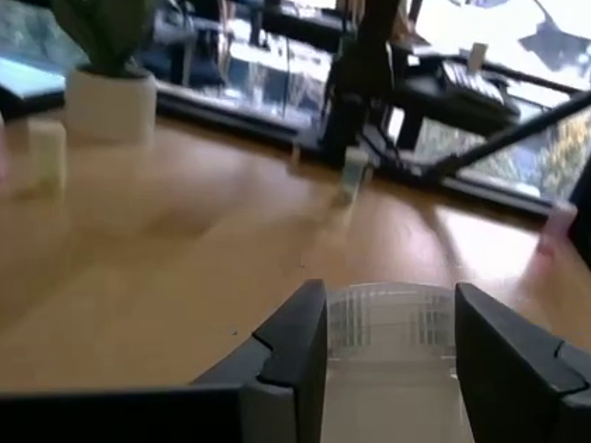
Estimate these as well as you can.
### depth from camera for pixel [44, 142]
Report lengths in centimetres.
41.6 cm

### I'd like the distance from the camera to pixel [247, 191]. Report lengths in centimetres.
52.6 cm

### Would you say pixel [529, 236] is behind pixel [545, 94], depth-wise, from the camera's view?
no

